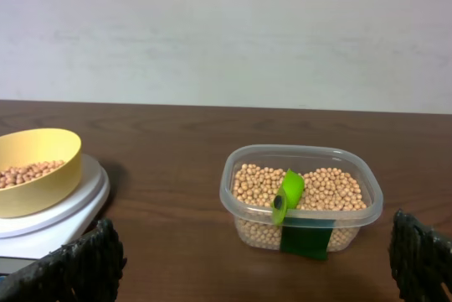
Distance from the end of the fingers to the small round pale yellow bowl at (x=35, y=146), please. Use a full sentence. The gap from the gripper tips to the small round pale yellow bowl is around 34.9 cm.
From fingertips to the scale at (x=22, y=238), what's the distance? Use a full sentence. The gap between the jaw tips and the scale is about 29.1 cm.
